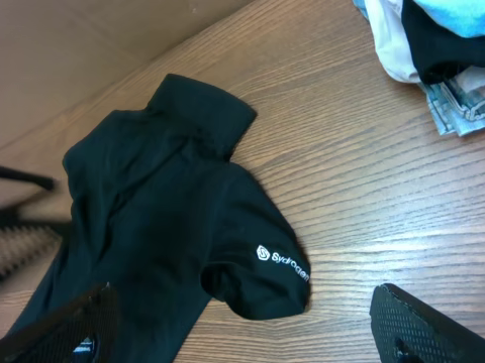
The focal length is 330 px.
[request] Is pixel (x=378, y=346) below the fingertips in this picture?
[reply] Yes.
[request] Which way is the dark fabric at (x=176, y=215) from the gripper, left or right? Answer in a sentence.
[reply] Relative to the end effector, the dark fabric at (x=176, y=215) falls on the left.
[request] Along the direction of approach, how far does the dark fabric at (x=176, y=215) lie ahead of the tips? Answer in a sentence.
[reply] Ignoring sideways offset, the dark fabric at (x=176, y=215) is ahead of the fingertips along the tool axis by 33.7 cm.
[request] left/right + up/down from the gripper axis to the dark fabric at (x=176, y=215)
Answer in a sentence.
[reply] The in-plane displacement from the gripper axis to the dark fabric at (x=176, y=215) amounts to 9.9 cm to the left and 17.2 cm down.
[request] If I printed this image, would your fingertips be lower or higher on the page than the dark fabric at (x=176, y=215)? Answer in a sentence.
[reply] The fingertips are lower in the image.
